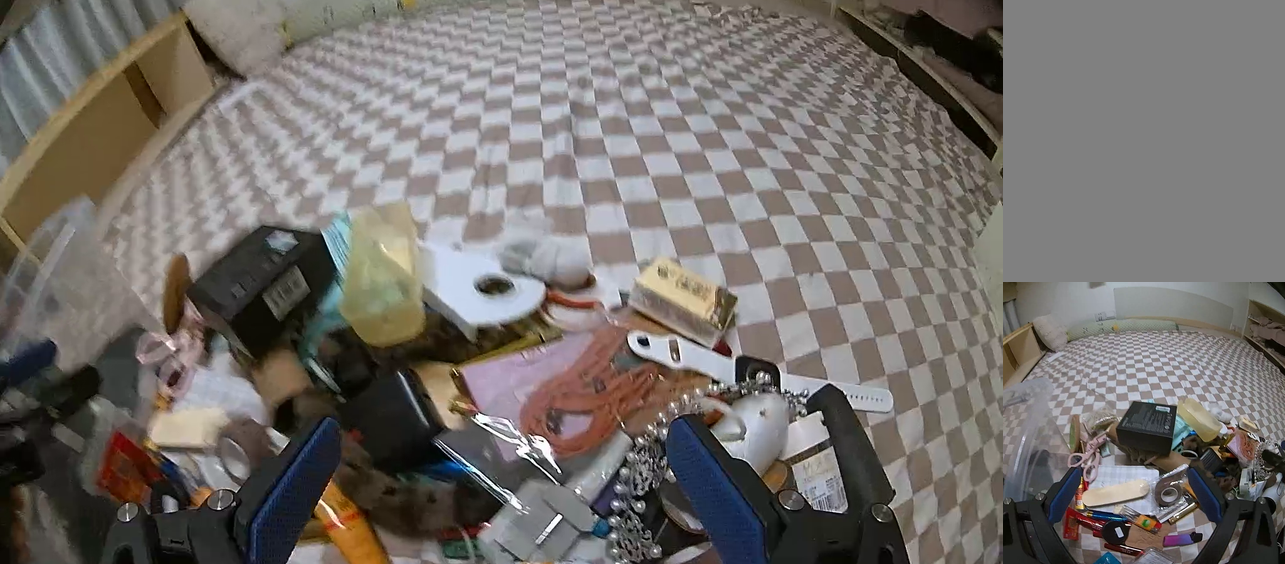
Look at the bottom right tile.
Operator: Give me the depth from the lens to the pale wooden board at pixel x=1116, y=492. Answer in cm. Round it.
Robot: That's 21 cm.
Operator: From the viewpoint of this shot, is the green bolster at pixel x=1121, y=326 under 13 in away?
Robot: No.
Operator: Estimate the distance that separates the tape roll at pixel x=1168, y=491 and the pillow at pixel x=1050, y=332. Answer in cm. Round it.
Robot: roughly 102 cm
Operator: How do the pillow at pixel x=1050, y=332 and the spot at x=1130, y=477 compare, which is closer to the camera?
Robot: The spot at x=1130, y=477 sits closer.
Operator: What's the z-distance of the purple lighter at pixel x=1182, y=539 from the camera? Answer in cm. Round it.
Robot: Roughly 16 cm from the viewpoint.
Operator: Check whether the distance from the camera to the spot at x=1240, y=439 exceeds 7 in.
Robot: Yes.
